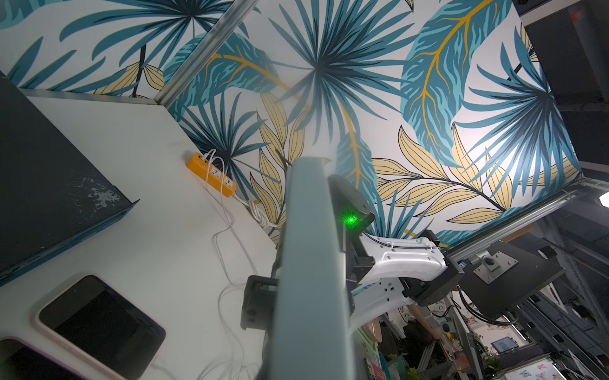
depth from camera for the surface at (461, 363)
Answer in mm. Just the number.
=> 66
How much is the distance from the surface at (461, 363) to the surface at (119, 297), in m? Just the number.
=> 0.430
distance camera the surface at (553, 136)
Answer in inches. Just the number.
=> 24.6
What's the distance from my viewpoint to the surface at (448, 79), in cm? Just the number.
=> 61.3
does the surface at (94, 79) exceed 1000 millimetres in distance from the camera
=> nope
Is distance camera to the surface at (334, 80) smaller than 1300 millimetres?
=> yep
